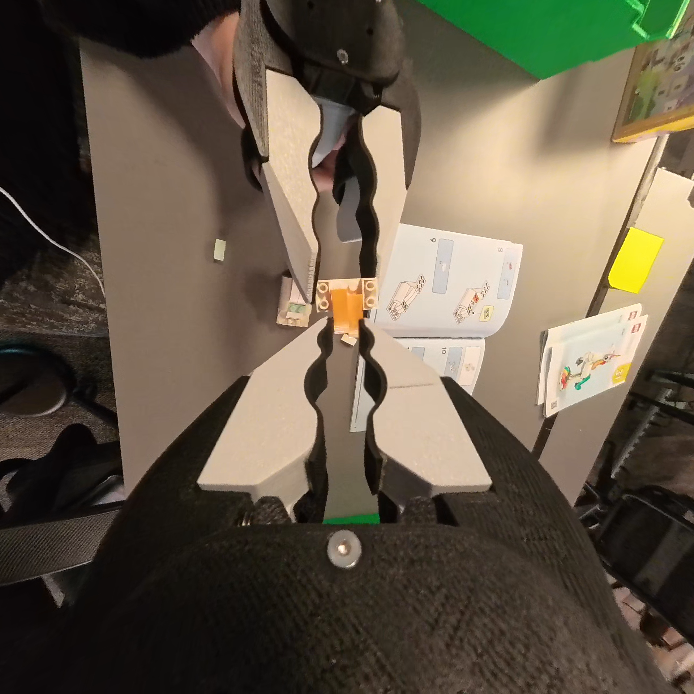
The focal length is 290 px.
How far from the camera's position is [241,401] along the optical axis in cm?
8.7

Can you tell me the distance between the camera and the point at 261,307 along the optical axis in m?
0.289

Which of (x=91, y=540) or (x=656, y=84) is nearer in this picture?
(x=656, y=84)

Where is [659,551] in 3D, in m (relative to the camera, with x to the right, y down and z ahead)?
(1.552, 1.016, 1.445)

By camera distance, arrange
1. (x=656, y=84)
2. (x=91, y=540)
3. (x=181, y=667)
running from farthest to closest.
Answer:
(x=91, y=540) → (x=656, y=84) → (x=181, y=667)

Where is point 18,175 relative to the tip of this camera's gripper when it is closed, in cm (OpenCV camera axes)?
(-28.4, -13.5, 9.9)

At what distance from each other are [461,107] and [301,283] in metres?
0.277

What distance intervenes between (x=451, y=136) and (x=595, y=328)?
0.344 metres

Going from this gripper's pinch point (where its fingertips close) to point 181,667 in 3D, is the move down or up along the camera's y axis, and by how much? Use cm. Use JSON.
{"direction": "down", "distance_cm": 5.6}

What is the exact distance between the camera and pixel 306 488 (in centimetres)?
7.6

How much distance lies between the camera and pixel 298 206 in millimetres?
134

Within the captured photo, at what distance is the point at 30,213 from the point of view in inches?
11.00

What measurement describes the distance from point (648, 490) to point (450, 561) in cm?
234.7

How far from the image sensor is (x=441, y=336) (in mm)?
356

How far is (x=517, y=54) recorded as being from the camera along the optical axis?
0.268m

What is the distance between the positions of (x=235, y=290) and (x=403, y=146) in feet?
0.625

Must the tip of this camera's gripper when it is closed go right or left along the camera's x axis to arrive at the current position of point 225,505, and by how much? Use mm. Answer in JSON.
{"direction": "left", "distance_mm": 25}

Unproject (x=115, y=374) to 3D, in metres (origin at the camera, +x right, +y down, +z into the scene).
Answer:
(-0.216, 0.026, 0.271)

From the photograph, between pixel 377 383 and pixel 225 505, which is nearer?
pixel 225 505

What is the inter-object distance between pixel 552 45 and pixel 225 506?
393mm

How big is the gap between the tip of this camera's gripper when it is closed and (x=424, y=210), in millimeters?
214

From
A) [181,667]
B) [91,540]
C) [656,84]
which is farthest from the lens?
[91,540]

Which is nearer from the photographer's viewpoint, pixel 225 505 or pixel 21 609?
pixel 225 505

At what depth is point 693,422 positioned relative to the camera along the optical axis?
172.5 centimetres

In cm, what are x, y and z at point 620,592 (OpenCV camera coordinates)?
(281.7, 252.7, 299.6)

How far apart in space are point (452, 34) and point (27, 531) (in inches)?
28.20

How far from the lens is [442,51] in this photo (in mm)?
261
